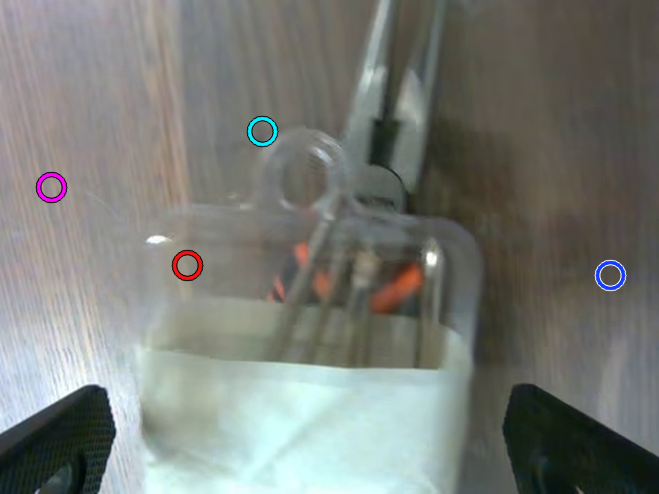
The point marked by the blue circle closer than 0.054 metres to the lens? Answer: no
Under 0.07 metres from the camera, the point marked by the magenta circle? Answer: no
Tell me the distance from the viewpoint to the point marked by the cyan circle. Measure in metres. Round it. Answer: Maybe 0.12 metres.
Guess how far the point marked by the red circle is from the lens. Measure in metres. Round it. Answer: Roughly 0.14 metres.
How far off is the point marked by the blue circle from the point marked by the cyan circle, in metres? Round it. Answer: Approximately 0.10 metres.
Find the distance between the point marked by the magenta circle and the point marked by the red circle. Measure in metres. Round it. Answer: About 0.05 metres.
